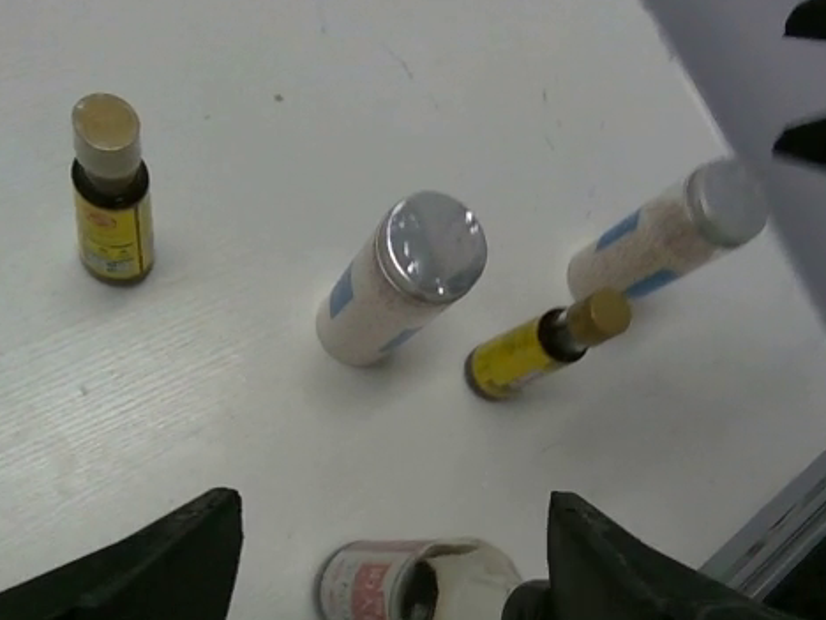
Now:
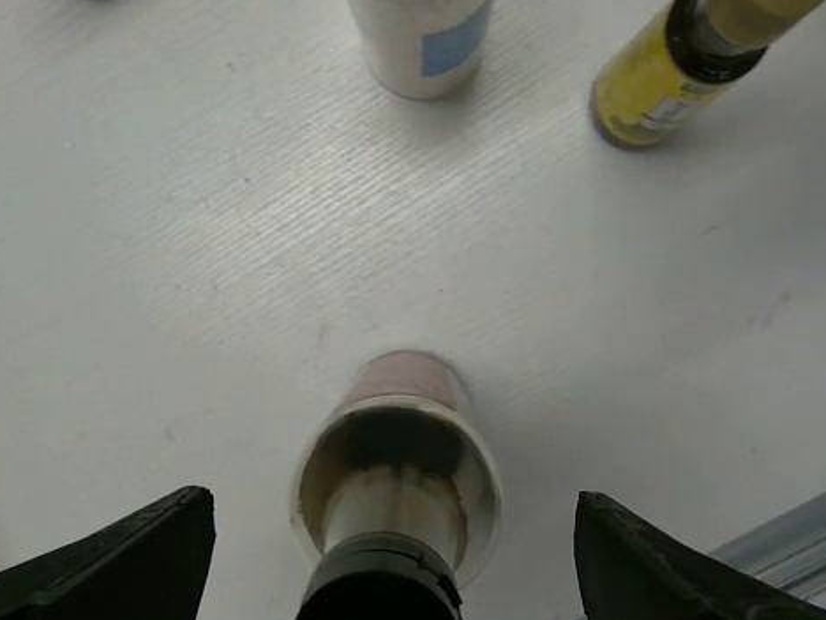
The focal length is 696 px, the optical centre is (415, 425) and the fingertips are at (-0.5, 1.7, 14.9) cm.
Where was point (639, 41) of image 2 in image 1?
[512, 338]
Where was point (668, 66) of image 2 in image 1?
[539, 352]
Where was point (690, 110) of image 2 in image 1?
[542, 378]
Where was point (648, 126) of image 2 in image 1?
[513, 386]
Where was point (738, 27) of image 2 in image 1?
[584, 335]
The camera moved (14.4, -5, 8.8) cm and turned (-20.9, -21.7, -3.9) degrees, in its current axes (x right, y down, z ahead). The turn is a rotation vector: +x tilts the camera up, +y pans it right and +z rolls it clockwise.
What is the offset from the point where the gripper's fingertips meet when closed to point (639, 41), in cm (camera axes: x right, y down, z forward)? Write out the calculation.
Same point in image 1: (512, 338)
Lens distortion: small
Corrected for the turn = (512, 338) rotated by (20.9, 21.7, 3.9) degrees = (868, 34)
Parallax in x = 868 - 639 = 229 px
Pixels from centre = 868 - 415 = 453 px
Depth = (focal length × move right - pixels from centre × move ahead) / parallax = (696 × 14.4 - 453 × 8.8) / 229 = (10022.4 - 3986.4) / 229 = 6036 / 229 = 26.4 cm
Right of the camera ≈ 8.7 cm
Down from the camera ≈ -14.7 cm
From the fingertips = (right, down, depth) - fingertips = (8.7, -14.7, 26.4) - (-0.5, 1.7, 14.9) = (9.2, -16.4, 11.5) cm
Would the fingertips close on that exact spot? no
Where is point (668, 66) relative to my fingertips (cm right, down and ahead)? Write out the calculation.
Same point in image 1: (539, 352)
Lens distortion: small
Corrected for the turn = (539, 352) rotated by (20.9, 21.7, 3.9) degrees = (905, 52)
Parallax in x = 905 - 668 = 237 px
Pixels from centre = 905 - 415 = 490 px
Depth = (focal length × move right - pixels from centre × move ahead) / parallax = (696 × 14.4 - 490 × 8.8) / 237 = (10022.4 - 4312) / 237 = 5710.4 / 237 = 24.1 cm
Right of the camera = (x - centre x) × depth / focal length = (668 - 415) × 24.1 / 696 = 8.8 cm
Down from the camera = (y - centre y) × depth / focal length = (66 - 425) × 24.1 / 696 = -12.4 cm
From the fingertips = (right, down, depth) - fingertips = (8.8, -12.4, 24.1) - (-0.5, 1.7, 14.9) = (9.3, -14.1, 9.2) cm
Would the fingertips close on that exact spot? no
